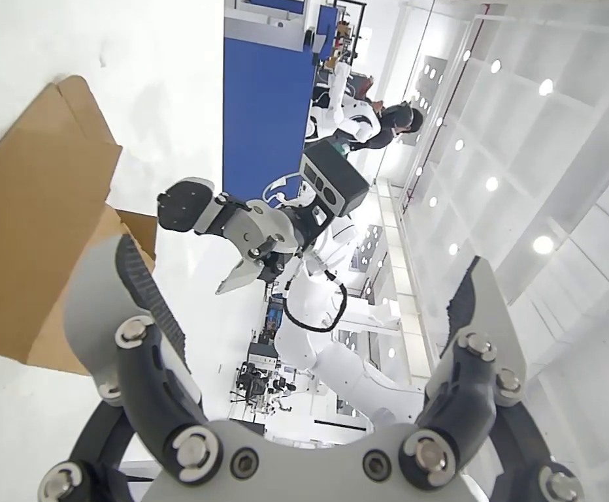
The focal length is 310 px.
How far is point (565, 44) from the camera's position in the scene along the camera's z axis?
147.23 inches

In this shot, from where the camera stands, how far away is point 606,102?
316.0 cm

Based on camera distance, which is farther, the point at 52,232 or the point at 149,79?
the point at 149,79

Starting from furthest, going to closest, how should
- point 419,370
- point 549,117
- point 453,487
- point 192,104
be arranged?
point 419,370 > point 549,117 > point 192,104 > point 453,487

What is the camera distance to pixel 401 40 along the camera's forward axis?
564.2 cm

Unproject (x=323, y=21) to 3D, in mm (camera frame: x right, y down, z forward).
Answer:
(153, -1898, 2495)

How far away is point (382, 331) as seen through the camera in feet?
20.316

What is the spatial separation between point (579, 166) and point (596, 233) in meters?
0.846

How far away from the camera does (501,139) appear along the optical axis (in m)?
4.730

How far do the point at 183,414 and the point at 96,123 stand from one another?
26.6cm

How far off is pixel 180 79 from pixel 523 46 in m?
6.080

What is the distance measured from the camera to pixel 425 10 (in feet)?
17.625

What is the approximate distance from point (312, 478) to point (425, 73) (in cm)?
711.0

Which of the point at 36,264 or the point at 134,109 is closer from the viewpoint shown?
the point at 36,264

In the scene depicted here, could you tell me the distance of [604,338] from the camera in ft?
9.926

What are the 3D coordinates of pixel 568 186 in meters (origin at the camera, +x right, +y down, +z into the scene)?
(3.157, -0.773, 3.549)

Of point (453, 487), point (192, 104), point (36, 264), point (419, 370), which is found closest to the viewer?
point (453, 487)

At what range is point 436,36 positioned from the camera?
5.549m

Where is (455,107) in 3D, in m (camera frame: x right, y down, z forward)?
(2.884, -2.740, 5.787)

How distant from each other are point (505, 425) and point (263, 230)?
0.259 m

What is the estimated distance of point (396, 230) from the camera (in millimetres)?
6694

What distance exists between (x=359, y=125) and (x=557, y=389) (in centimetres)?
378.1

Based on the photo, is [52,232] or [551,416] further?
[551,416]
